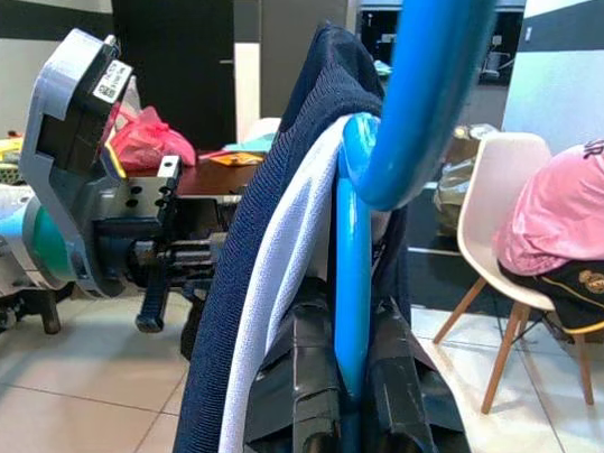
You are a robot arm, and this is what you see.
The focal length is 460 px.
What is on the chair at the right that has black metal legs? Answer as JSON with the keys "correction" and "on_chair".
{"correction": "The chair's visible legs are brown and look wooden, not black metal.", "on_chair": "something pink and something black with yellow trim"}
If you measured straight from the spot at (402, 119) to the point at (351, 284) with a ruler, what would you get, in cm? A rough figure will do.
3 cm.
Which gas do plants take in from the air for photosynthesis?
Plants take in carbon dioxide for photosynthesis.
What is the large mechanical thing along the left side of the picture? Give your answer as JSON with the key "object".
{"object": "robot arm"}
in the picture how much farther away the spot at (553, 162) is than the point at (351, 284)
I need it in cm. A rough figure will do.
101 cm.
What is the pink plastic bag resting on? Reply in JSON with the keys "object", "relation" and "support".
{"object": "pink plastic bag", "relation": "on", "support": "brown table"}
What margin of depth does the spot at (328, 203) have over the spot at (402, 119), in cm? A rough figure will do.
3 cm.
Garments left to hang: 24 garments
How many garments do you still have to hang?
I still have 24 garments to hang.
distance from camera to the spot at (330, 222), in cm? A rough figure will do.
9 cm.
